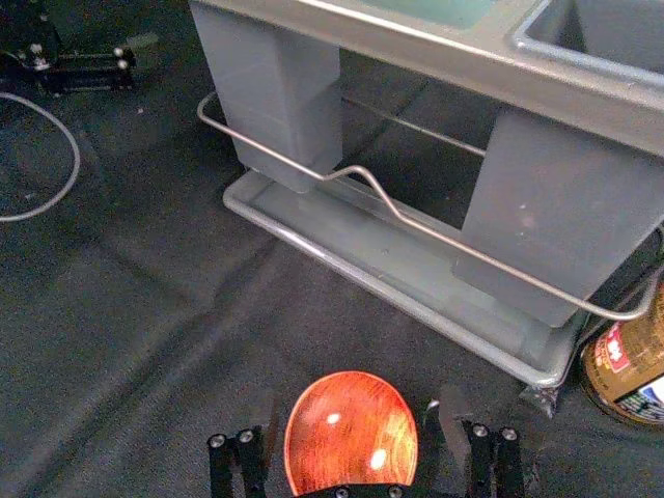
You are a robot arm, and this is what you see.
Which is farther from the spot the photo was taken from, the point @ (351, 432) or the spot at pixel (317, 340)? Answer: The spot at pixel (317, 340).
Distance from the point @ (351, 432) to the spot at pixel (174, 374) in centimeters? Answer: They're about 11.0cm apart.
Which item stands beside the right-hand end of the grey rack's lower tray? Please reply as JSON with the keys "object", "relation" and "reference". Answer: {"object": "brown jar", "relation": "next to", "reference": "lower tray of the grey rack"}
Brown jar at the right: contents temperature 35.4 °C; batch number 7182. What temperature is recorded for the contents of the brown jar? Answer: It is recorded as 35.4 °C.
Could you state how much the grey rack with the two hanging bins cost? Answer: The photo does not show the price of the rack, so I cannot tell.
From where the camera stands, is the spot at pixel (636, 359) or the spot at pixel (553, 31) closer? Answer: That's the spot at pixel (553, 31).
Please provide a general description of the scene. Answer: A grey rack with hanging bins and a lower tray stands on a dark cloth, with a bent metal rail running across its front. A shiny, round, reddish-orange object is at the bottom of the view between the gripper's fingers, and a brown jar is partly visible at the right. Some black hardware and a pale loop of cable lie at the left.
